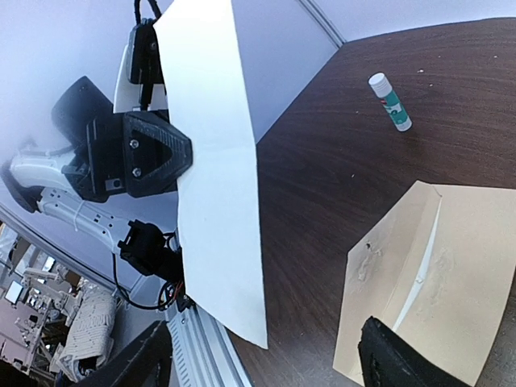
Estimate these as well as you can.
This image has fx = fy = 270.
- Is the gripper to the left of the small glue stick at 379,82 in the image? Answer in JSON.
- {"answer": true}
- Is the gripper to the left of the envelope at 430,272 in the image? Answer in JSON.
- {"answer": true}
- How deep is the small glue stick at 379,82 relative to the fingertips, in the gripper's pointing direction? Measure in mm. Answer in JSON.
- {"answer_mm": 270}
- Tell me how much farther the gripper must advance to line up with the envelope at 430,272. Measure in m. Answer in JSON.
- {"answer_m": 0.104}
